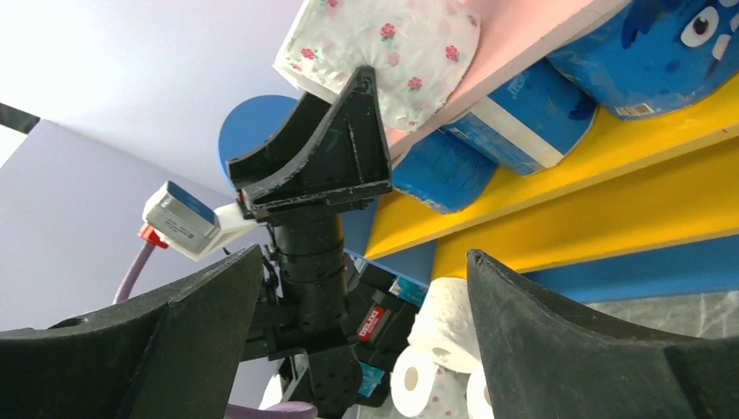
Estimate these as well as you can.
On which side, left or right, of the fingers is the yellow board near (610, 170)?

Right

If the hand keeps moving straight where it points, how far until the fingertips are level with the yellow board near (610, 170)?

Around 5.1 in

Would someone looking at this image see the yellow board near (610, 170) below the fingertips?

No

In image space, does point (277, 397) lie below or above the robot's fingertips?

Below

